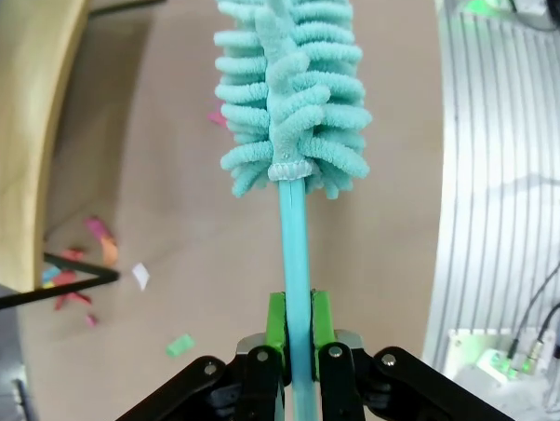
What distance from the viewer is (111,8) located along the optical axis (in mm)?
430

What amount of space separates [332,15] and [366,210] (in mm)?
282

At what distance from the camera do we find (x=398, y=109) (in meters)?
0.38

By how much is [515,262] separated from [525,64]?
1.240 feet

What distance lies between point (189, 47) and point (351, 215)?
0.31 m

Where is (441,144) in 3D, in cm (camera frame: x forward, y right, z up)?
(37.2, 19.5, 7.9)

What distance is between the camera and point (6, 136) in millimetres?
261

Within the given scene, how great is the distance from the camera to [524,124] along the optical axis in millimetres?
488

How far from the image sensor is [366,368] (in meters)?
0.10

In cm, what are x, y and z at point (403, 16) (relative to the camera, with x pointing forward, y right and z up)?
(38.3, 16.6, 26.2)

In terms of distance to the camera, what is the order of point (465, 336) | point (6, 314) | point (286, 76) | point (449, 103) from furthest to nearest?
point (6, 314), point (449, 103), point (465, 336), point (286, 76)

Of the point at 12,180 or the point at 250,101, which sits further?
the point at 12,180

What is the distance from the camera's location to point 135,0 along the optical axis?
42.7cm

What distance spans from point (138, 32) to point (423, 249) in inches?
19.36

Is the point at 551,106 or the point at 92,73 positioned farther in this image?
the point at 551,106

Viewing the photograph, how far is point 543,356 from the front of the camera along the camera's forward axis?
1.461 feet

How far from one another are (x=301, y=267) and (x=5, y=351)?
91.10 inches

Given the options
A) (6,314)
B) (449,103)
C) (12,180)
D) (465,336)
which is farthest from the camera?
(6,314)

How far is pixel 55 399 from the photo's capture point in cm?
41.7

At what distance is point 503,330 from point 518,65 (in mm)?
491

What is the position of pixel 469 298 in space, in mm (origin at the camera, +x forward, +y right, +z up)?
(489, 315, -145)

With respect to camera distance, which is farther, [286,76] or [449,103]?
[449,103]

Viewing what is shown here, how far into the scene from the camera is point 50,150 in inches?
10.48
